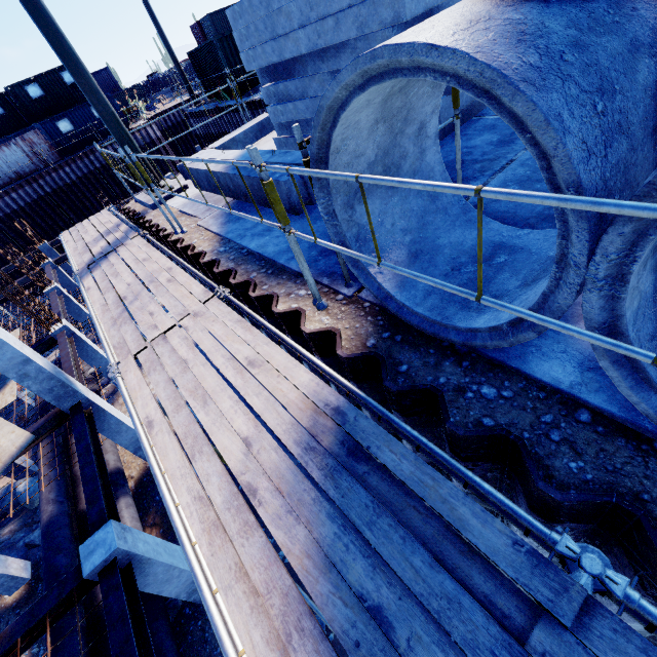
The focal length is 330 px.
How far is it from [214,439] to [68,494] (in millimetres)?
11076

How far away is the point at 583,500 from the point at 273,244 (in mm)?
3813

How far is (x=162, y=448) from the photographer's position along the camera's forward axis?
2.67 metres

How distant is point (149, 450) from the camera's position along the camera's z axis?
8.98 ft

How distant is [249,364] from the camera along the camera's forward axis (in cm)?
304

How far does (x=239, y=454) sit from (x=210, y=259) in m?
3.03

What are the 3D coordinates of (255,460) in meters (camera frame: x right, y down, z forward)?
(-0.52, 0.93, 2.31)

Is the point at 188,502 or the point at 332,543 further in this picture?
the point at 188,502

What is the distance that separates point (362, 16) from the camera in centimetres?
412

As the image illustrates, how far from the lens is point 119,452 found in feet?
40.0

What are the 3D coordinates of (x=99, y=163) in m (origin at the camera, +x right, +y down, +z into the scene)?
(-18.31, -13.15, 26.22)

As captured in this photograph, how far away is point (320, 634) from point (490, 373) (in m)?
1.67

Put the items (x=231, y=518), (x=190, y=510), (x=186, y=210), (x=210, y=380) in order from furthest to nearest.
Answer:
1. (x=186, y=210)
2. (x=210, y=380)
3. (x=190, y=510)
4. (x=231, y=518)

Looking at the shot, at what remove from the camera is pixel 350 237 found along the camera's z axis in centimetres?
253

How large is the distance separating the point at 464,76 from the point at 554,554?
2098mm

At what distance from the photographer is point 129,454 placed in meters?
11.9

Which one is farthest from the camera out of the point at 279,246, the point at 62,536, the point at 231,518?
the point at 62,536

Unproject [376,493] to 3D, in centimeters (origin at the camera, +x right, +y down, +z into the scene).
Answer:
(28, 98, 194)

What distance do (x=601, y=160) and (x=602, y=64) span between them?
38cm

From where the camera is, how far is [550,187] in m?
1.24

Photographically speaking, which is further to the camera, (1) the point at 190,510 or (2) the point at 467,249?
(2) the point at 467,249

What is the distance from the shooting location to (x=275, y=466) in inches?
87.5
